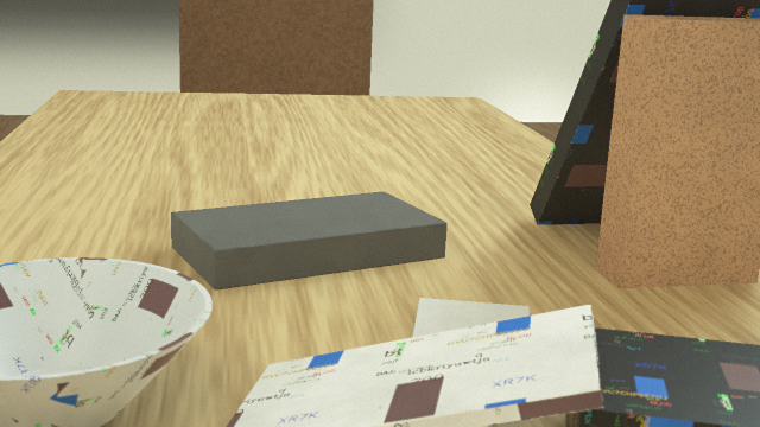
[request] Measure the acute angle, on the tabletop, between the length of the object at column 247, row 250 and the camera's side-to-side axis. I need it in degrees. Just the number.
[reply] 29
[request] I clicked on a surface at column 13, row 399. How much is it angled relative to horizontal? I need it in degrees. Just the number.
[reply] 50
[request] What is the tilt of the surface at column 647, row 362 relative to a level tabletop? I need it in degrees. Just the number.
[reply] 0
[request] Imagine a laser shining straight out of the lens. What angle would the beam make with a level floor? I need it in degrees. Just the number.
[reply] 16
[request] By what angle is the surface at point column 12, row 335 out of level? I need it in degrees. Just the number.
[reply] 49
